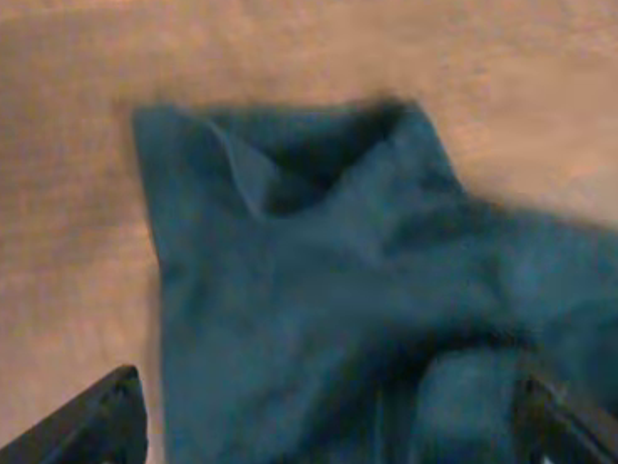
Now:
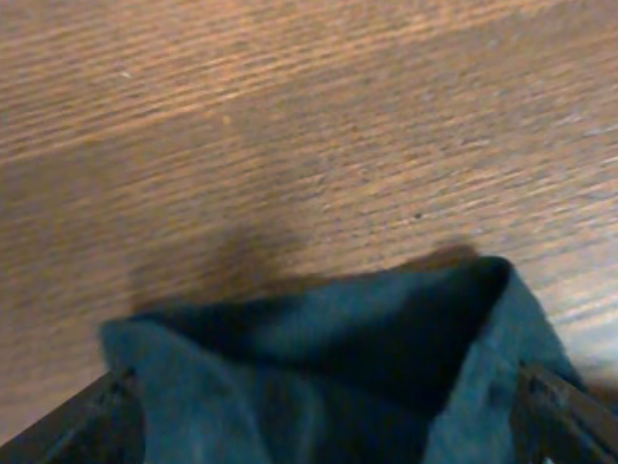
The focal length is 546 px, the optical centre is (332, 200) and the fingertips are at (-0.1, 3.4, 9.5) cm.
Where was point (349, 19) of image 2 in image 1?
out of view
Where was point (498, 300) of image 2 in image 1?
[408, 129]
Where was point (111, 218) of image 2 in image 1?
[147, 52]
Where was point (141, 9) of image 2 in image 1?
out of view
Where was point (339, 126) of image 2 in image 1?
[310, 8]
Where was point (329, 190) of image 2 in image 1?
[298, 48]
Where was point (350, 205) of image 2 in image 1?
[312, 59]
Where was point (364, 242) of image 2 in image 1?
[319, 84]
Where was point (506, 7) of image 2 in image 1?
out of view
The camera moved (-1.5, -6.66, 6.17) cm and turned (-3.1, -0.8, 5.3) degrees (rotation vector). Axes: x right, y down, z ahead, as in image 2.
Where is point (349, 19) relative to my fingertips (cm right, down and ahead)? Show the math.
Same point in image 1: out of view, so can't triangulate
Depth ~ 15.2 cm
Right of the camera = (x - centre x) * depth / focal length = (349 - 332) * 15.2 / 546 = 0.5 cm
Down from the camera = (y - centre y) * depth / focal length = (19 - 200) * 15.2 / 546 = -5.0 cm
Offset = (right, down, depth) - fingertips = (0.5, -5.0, 15.2) - (-0.1, 3.4, 9.5) = (0.6, -8.4, 5.7) cm
Would closing now pinch that exact spot? no
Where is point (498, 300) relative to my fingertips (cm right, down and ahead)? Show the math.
Same point in image 1: (408, 129)
Lens distortion: small
Corrected for the turn = (408, 129) rotated by (3.1, 0.8, -5.3) degrees = (408, 91)
Disparity in y = 91 - 300 = -209 px
Pixels from centre = 91 - 200 = -109 px
Depth = (focal length * move down - pixels from centre * move ahead) / disparity = (546 * (-6.66) - (-109) * 6.17) / (-209) = (-3636.36 - (-672.53)) / (-209) = -2963.83 / (-209) = 14.2 cm
Right of the camera = (x - centre x) * depth / focal length = (498 - 332) * 14.2 / 546 = 4.3 cm
Down from the camera = (y - centre y) * depth / focal length = (300 - 200) * 14.2 / 546 = 2.6 cm
Offset = (right, down, depth) - fingertips = (4.3, 2.6, 14.2) - (-0.1, 3.4, 9.5) = (4.4, -0.8, 4.7) cm
Would closing now pinch that exact spot? no
